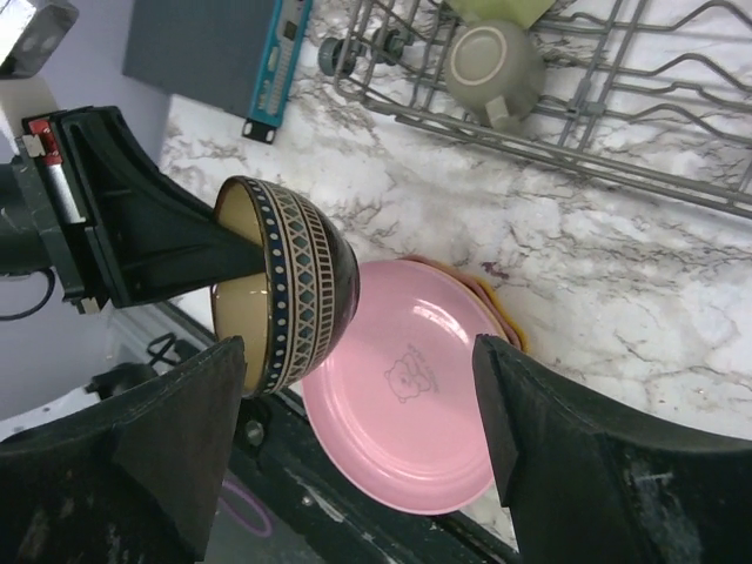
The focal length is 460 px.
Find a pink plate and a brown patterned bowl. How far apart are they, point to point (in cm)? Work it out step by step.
Pink plate: pixel (390, 400), depth ≈ 38.8 cm
Brown patterned bowl: pixel (290, 311), depth ≈ 19.2 cm
Offset across the image ≈ 9.7 cm
Depth offset = 38.8 - 19.2 = 19.6 cm
Straight-line distance = sqrt(offset across the image^2 + depth offset^2) = sqrt(9.7^2 + 19.6^2) = 21.9 cm
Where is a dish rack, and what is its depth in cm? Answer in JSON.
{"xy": [606, 105], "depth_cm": 32.5}
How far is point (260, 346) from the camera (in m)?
0.257
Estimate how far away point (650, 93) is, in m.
0.308
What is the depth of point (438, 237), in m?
0.407
